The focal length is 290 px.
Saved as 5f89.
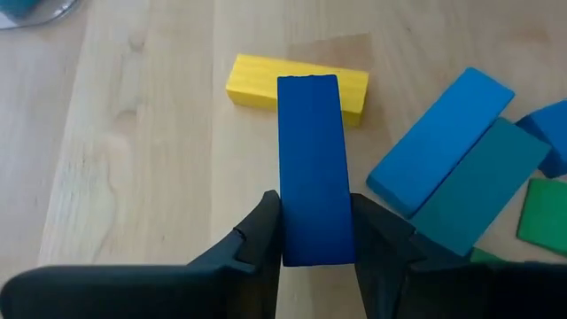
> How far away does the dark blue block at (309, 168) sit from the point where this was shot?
The depth is 4.0 in.
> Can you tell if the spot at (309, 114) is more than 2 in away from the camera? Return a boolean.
true
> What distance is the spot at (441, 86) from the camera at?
That's 6.0 in.
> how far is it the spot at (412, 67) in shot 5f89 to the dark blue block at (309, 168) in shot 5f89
Around 3.9 in.
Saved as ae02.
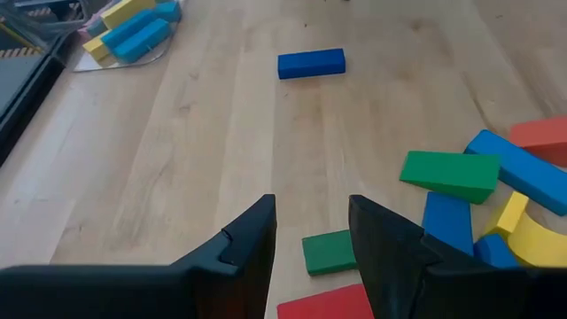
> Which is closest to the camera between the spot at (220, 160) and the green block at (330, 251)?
Closer: the green block at (330, 251)
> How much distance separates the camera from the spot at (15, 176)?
It's about 11.6 in away.
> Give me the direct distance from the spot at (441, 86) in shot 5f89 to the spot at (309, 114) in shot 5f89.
That's roughly 3.5 in.
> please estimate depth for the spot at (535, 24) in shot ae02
Roughly 11.9 in from the viewpoint.
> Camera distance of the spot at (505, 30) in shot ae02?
It's roughly 12.0 in from the lens.
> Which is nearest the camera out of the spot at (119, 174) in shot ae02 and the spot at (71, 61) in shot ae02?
Closer: the spot at (119, 174) in shot ae02
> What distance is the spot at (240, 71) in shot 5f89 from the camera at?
Roughly 6.1 in from the viewpoint.
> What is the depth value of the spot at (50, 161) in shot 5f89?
Depth: 6.6 in.
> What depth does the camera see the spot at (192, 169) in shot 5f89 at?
6.0 in from the camera.
